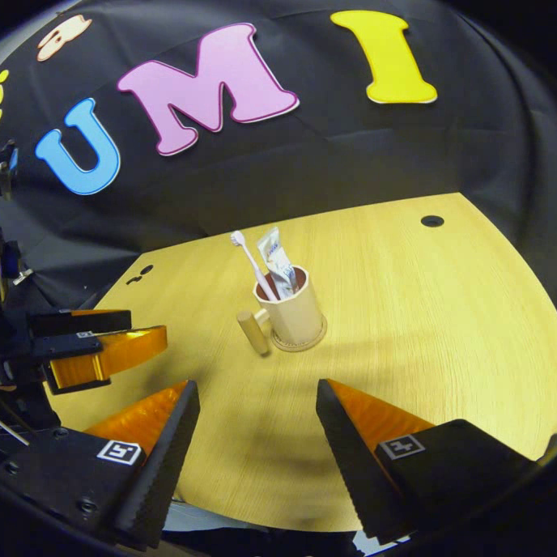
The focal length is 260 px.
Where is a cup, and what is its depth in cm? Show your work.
Pixel: (295, 315)
Edge pixels: (244, 333), (316, 300)
Size in the image = √((316 − 244)² + (333 − 300)²) = 79 px
Actual size ≈ 10.2 cm
Distance from the camera = focal length × actual size ÷ size in the image = 260 × 10.2 ÷ 79 = 33.6 cm
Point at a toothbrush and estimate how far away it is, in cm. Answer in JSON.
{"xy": [269, 292], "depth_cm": 33.0}
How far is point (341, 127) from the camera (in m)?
0.447
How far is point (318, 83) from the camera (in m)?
0.379
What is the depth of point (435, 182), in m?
0.473
